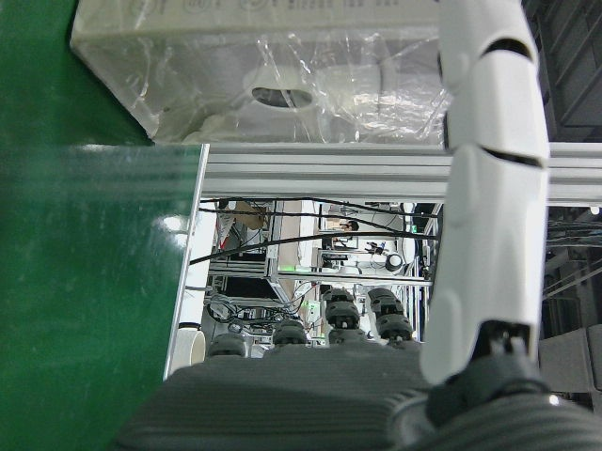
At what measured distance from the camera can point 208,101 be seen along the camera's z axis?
0.612ft

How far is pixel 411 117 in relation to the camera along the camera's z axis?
18.7 cm

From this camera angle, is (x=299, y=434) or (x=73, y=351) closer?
(x=299, y=434)

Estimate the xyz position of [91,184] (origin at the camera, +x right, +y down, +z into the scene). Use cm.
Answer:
(-8.8, -1.9, 18.3)

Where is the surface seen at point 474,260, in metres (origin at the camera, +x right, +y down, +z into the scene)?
(0.029, 0.005, 0.074)

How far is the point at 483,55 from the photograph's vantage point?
0.082m

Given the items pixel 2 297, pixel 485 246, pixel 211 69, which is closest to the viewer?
pixel 485 246

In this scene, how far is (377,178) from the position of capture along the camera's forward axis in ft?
1.474

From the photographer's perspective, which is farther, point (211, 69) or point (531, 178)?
point (211, 69)

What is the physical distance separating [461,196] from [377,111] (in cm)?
11.4

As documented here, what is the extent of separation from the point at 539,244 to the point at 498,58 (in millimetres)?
36

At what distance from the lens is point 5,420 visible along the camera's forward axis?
13.9 cm

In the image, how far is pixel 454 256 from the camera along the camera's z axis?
0.078 m

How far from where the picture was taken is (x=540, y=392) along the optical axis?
68 millimetres

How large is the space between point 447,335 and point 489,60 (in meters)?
0.051

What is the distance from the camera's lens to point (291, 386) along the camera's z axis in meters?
0.087

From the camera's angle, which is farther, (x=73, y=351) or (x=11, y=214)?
(x=73, y=351)

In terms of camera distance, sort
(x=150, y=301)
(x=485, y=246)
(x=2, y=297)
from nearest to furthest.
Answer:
(x=485, y=246) → (x=2, y=297) → (x=150, y=301)

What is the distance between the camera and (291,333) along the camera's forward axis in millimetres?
204

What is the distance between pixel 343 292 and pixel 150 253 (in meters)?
0.108

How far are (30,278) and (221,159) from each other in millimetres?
329

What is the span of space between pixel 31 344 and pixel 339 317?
131 mm

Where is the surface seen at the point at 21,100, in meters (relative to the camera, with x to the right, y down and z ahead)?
(-0.092, -0.042, 0.142)
